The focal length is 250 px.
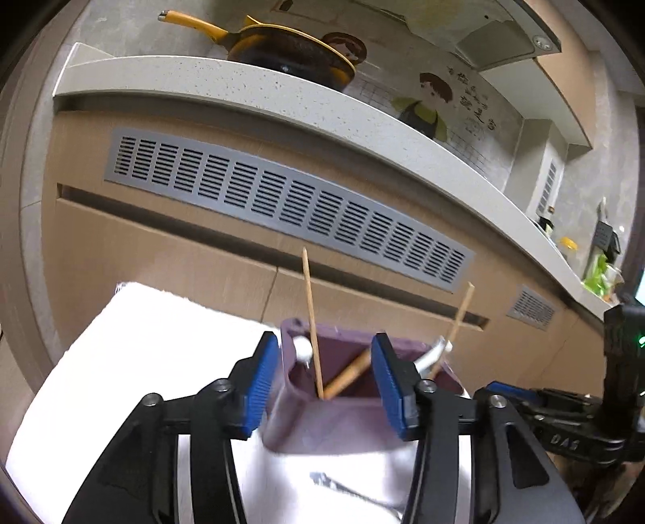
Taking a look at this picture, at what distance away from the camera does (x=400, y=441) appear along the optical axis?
21.7 cm

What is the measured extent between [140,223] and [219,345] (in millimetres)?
208

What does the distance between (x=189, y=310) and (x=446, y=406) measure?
34.3 cm

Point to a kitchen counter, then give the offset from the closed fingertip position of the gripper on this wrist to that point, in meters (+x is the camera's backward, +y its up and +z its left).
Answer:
(241, 86), offset (-0.079, 0.242, 0.091)

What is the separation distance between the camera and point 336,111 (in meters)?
0.236

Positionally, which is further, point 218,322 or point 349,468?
point 218,322

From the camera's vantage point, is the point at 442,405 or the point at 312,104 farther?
the point at 312,104

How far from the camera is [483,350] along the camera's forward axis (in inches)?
18.56

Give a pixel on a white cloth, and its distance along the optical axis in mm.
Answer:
(153, 362), 213 mm

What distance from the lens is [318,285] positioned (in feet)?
1.150

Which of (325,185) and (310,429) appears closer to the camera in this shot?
(310,429)

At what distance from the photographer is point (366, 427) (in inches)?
7.09

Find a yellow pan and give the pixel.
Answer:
(281, 44)

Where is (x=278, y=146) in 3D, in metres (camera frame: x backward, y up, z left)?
(-0.267, 0.151, 0.054)

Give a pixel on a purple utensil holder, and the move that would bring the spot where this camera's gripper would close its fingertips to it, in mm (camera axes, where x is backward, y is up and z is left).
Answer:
(343, 419), offset (-37, -79, -16)

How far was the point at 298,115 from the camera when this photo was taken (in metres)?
0.234

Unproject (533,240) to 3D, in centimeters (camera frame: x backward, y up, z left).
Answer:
(-34.1, 6.2, -39.6)

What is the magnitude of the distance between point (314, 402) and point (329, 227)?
22.0cm

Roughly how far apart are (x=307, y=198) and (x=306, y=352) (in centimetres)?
18.5

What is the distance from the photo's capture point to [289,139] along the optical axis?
0.264m

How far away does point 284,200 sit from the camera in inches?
11.58
